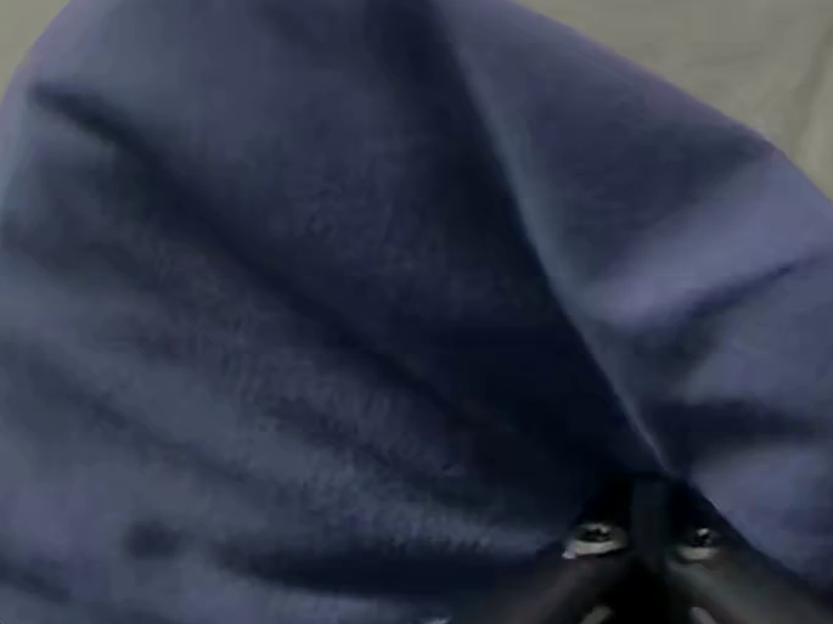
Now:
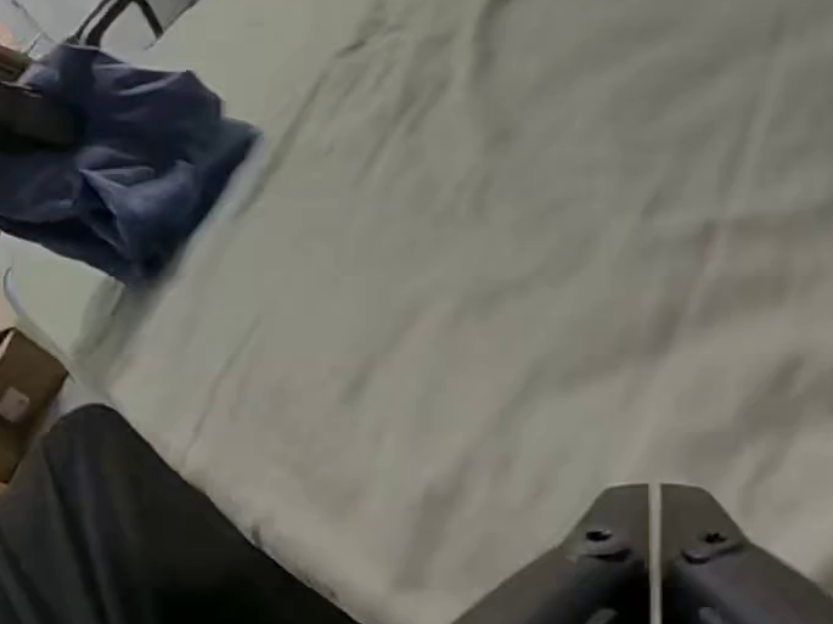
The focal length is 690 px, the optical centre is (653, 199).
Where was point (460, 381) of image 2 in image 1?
hidden
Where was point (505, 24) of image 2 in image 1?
out of view
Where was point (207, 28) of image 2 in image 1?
out of view
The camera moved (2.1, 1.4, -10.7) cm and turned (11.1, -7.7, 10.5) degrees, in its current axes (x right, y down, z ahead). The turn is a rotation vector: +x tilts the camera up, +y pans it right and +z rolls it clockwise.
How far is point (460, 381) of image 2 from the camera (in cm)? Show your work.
Same point in image 1: hidden, so can't triangulate
Depth ~ 23.9 cm
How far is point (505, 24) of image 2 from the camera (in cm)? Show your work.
Same point in image 1: out of view, so can't triangulate
Depth ~ 39.5 cm
